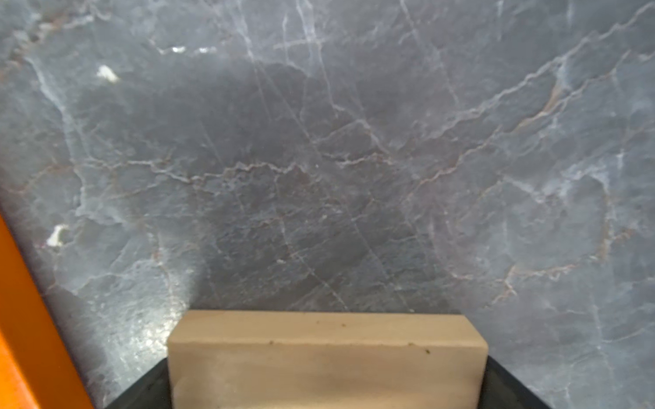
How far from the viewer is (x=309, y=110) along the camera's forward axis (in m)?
0.08

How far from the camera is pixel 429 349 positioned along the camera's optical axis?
8.1 centimetres

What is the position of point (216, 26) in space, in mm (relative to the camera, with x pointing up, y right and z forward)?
(43, -29, 78)

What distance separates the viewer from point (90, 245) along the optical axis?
90 millimetres

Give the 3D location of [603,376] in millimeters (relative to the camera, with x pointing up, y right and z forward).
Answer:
(-60, 102, 107)

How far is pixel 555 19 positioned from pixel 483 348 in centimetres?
8.7

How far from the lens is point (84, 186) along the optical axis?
8.5 centimetres

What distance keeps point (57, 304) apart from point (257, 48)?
9.7cm

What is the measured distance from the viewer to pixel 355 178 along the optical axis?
8.7cm

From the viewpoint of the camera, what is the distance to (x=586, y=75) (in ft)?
0.28

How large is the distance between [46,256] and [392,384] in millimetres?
110

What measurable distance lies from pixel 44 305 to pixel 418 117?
4.96 inches

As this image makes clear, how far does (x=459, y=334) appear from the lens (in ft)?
0.28

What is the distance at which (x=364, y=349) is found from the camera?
80mm

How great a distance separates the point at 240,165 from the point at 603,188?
11.1cm

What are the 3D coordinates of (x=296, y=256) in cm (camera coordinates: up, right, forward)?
(-1.5, -1.0, 9.2)

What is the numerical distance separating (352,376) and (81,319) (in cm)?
8.8

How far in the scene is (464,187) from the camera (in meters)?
0.09
